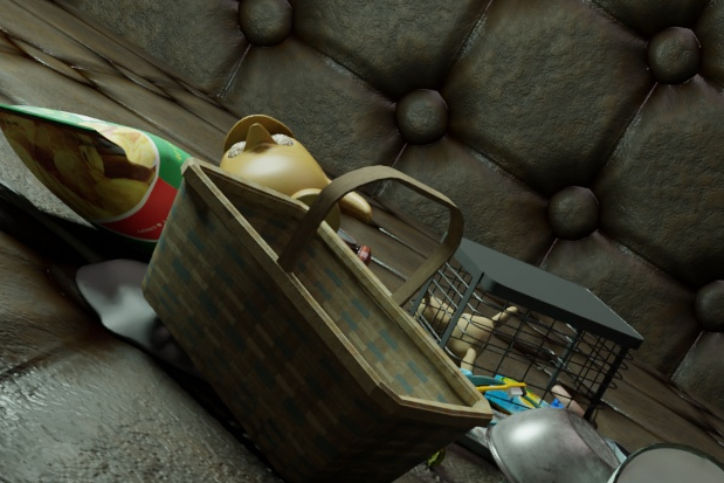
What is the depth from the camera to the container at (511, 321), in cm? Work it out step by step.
Edge pixels: (420, 292), (619, 375)
Actual size across the view ≈ 23.9 cm
Apparent size = √((619 − 420)² + (375 − 292)²) = 216 px
Focal length ≈ 1070 px
Depth = focal length × actual size ÷ apparent size = 1070 × 23.9 ÷ 216 = 118.4 cm
